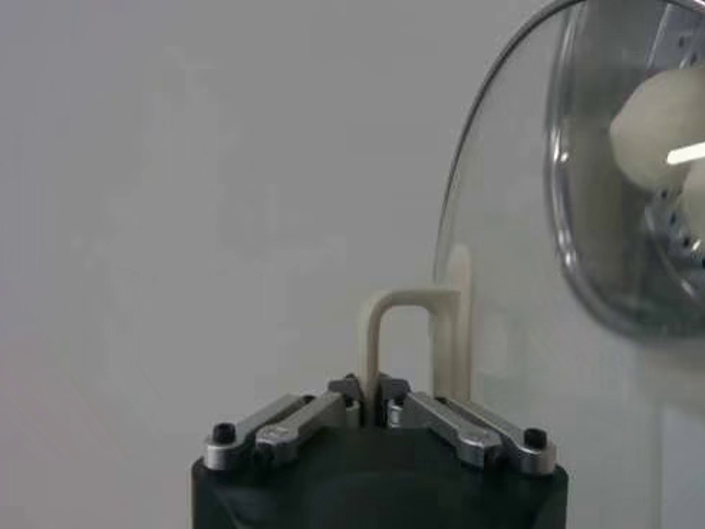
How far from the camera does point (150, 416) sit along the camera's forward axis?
1.952 ft

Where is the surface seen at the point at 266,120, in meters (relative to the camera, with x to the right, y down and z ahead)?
(-0.112, -0.187, 0.615)

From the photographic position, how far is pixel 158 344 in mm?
602

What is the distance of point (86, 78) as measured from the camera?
0.635 meters

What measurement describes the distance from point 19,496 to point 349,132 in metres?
0.634

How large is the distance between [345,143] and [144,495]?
0.513 metres

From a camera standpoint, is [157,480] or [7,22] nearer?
[157,480]

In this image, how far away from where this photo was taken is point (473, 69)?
59.3cm

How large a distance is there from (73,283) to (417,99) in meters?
0.505

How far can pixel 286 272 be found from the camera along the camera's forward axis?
597mm

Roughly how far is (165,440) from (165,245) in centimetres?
24.9

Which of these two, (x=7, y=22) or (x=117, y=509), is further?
(x=7, y=22)

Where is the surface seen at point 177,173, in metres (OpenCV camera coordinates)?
(-0.230, -0.119, 0.618)

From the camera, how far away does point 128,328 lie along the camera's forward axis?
607 mm

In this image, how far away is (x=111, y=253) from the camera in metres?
0.615

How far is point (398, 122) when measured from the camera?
599 mm

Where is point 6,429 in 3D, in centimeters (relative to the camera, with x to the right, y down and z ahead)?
(-45.6, 21.6, 60.7)

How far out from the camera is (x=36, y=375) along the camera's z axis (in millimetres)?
610

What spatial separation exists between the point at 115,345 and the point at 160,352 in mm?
62

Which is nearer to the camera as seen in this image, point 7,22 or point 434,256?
point 434,256

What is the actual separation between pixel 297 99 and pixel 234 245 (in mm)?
204
